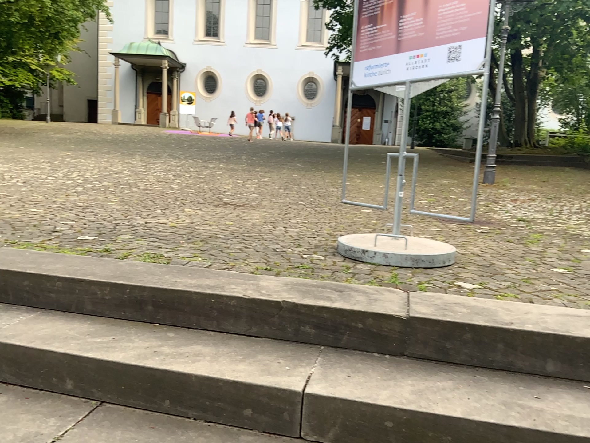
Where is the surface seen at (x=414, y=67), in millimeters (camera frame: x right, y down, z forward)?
(647, -803, 2559)

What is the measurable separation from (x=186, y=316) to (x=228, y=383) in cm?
44

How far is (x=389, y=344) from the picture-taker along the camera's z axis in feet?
5.44

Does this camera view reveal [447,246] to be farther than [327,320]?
Yes

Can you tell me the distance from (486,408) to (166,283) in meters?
1.19

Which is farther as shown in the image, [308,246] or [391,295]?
[308,246]

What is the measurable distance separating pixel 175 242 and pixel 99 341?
1.26 metres

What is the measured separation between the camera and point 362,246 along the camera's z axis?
256cm

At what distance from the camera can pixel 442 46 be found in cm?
247

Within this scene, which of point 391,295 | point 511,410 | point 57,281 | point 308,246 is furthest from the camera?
point 308,246

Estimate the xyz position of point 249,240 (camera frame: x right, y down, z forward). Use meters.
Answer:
(-0.26, 0.11, 3.10)

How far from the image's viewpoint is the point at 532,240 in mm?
3559

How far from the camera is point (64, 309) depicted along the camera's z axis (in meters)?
1.94

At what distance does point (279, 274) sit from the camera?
2215 mm

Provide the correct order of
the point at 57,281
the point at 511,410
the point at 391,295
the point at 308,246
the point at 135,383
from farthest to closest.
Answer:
the point at 308,246, the point at 57,281, the point at 391,295, the point at 135,383, the point at 511,410

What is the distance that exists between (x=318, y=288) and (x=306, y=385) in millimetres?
563

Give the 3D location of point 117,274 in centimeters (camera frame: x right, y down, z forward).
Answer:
(-69, 21, 196)

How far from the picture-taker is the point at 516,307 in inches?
66.4

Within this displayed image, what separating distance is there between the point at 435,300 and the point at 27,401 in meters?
1.41

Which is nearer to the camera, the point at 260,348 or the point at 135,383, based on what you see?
the point at 135,383

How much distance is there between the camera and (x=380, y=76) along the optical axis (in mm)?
2709

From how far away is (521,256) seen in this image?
9.78 feet

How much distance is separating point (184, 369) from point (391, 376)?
640 millimetres
